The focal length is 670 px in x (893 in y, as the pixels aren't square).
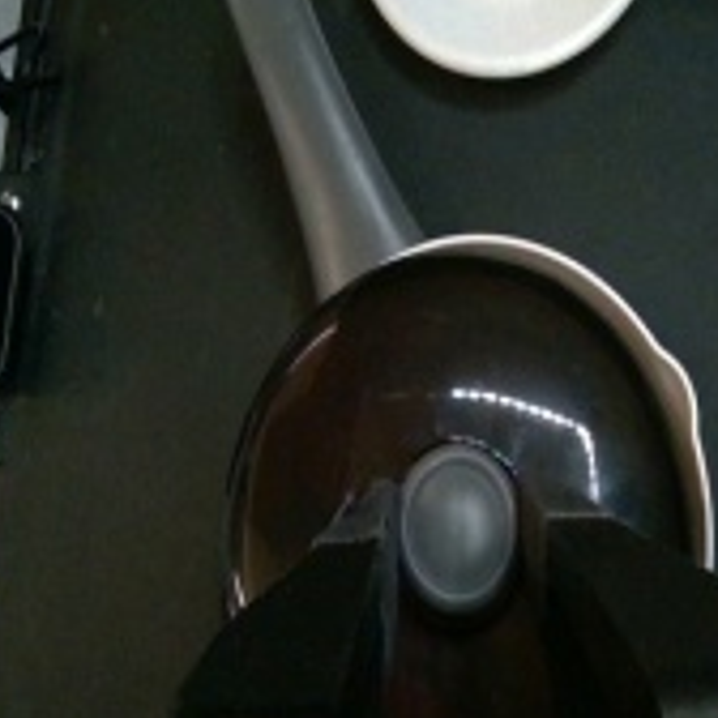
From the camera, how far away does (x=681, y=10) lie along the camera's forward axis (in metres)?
0.214

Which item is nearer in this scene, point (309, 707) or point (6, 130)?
point (309, 707)

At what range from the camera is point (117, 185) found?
254 millimetres

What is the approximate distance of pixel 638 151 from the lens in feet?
0.685

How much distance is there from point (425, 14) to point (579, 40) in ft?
0.166

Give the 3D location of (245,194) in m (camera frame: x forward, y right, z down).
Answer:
(0.241, -0.038, -0.042)

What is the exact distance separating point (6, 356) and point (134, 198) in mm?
59

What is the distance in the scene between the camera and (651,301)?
0.199 m

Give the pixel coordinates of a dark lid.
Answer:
(446, 562)

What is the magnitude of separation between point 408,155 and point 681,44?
3.62 inches

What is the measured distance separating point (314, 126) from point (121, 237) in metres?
0.088

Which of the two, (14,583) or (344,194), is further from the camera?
(14,583)

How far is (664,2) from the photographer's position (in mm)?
216

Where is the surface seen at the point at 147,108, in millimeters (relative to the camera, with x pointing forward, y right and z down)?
(257, -76, -67)

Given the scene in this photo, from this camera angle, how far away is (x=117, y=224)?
0.824 ft

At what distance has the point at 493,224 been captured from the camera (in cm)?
21.6

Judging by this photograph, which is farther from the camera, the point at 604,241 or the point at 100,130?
the point at 100,130

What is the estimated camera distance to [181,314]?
0.782ft
